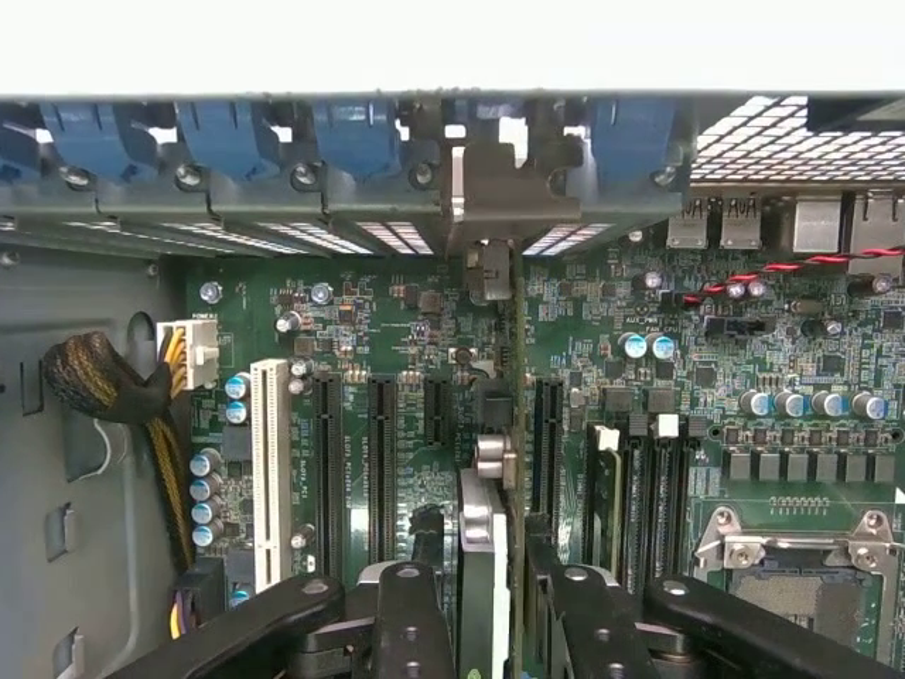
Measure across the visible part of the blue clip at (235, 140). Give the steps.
Real size ≈ 1.4 cm
Endpoints: (185, 140), (277, 140)
Size in pixels = 277 - 185 = 92 px
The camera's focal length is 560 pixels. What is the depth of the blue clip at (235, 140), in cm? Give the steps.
Depth = focal length * real size / size in pixels = 560 * 1.4 / 92 = 8.5 cm
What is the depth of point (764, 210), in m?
0.185
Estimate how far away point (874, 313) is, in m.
0.201
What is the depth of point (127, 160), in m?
0.087
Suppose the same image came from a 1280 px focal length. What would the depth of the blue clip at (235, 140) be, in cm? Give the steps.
Depth = focal length * real size / size in pixels = 1280 * 1.4 / 92 = 19.5 cm
